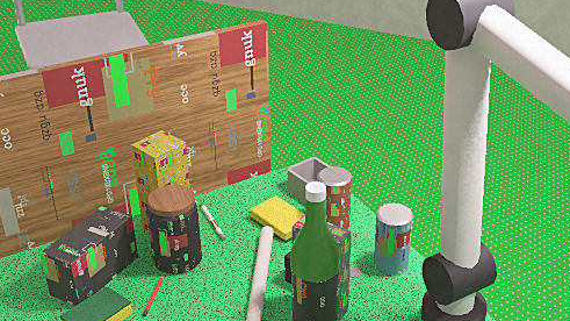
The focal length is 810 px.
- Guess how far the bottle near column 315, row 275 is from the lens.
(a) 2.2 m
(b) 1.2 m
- (b)
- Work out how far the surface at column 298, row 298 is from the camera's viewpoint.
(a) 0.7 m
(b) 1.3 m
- (b)
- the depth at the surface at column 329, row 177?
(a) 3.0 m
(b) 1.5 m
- (b)
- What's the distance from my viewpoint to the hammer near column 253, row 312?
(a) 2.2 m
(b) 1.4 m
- (b)
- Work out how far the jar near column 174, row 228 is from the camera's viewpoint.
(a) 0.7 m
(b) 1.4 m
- (b)
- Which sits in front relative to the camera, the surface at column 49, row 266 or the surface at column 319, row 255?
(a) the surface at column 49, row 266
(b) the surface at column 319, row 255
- (b)
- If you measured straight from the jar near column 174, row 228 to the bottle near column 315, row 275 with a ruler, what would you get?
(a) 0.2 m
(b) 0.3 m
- (b)
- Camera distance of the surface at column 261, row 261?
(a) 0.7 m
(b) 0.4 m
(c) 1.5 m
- (c)
